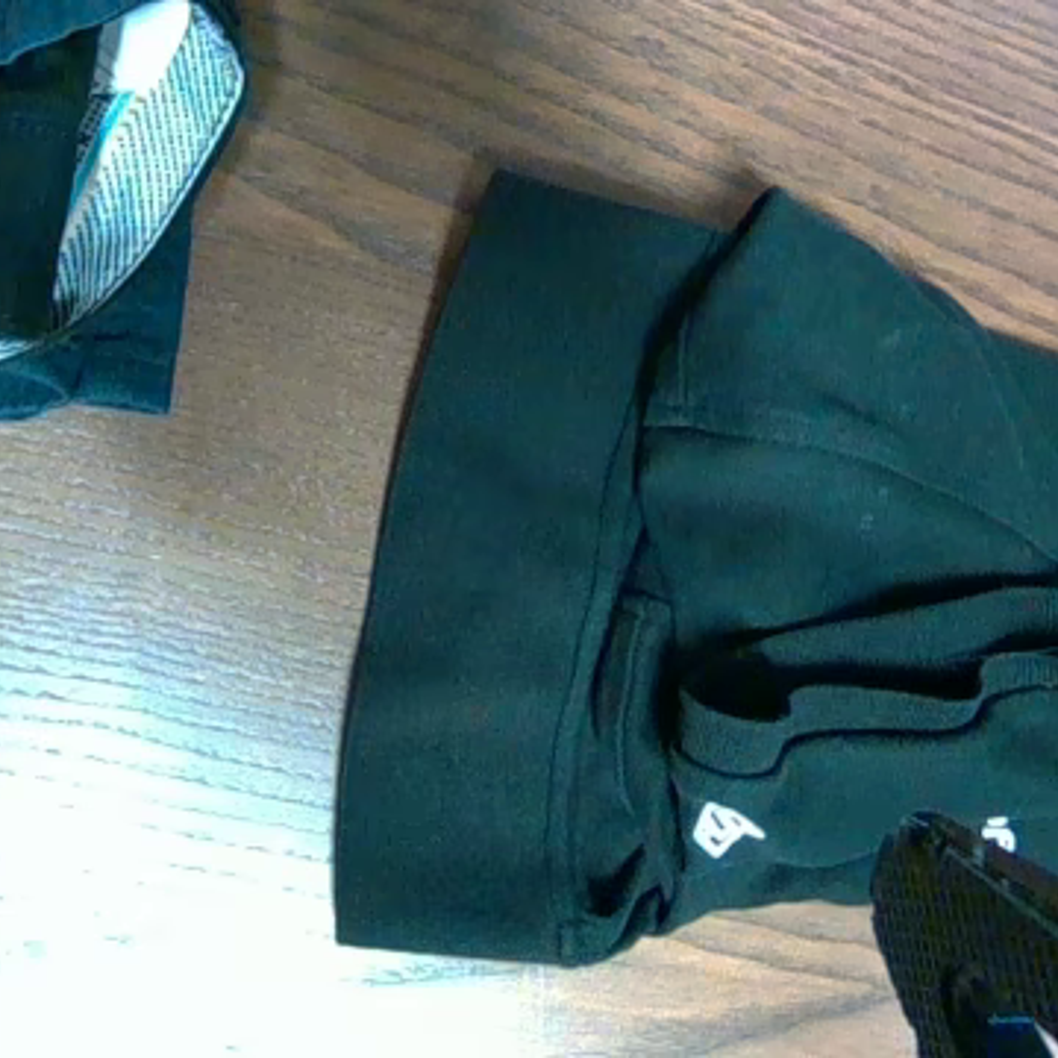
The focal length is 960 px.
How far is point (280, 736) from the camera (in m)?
0.251
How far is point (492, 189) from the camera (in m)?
0.258
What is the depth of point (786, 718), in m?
0.251
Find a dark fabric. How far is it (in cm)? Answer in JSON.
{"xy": [839, 571], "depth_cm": 27.5}
